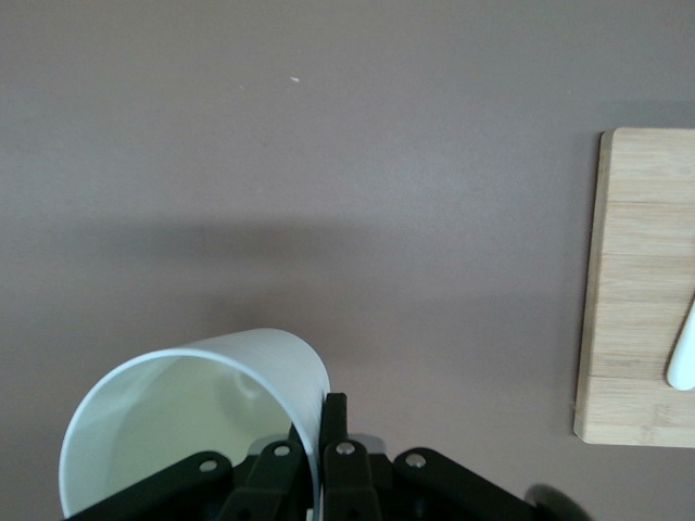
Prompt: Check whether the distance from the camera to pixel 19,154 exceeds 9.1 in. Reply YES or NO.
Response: YES

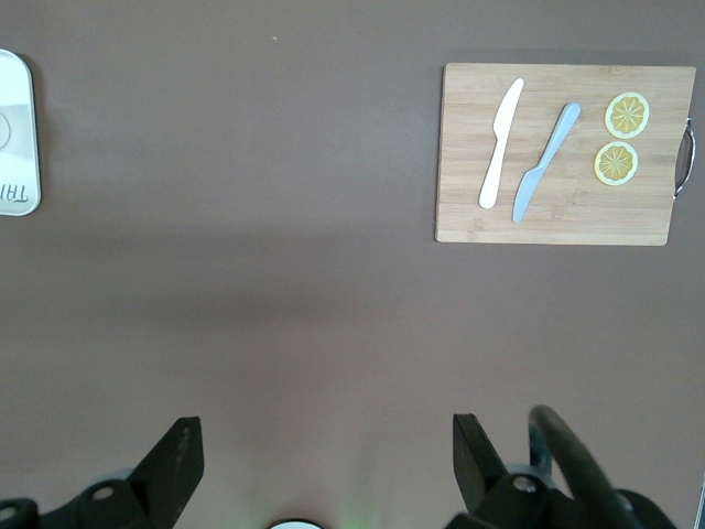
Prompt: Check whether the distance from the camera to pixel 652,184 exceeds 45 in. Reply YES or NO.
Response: NO

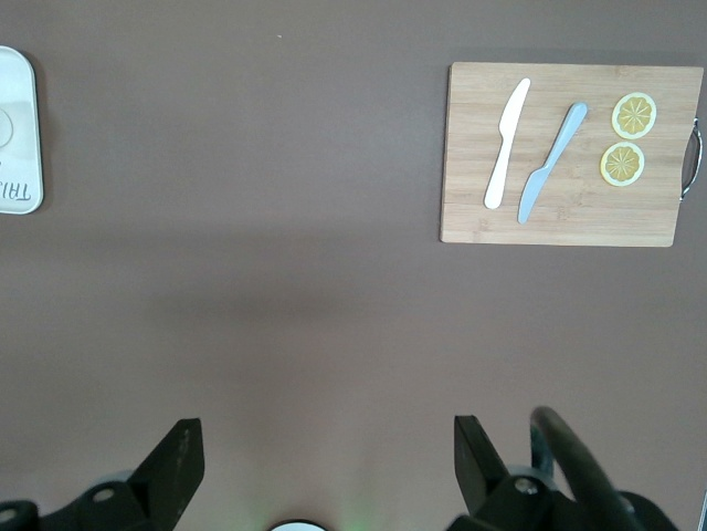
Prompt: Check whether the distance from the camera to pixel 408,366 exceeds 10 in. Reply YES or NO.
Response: YES

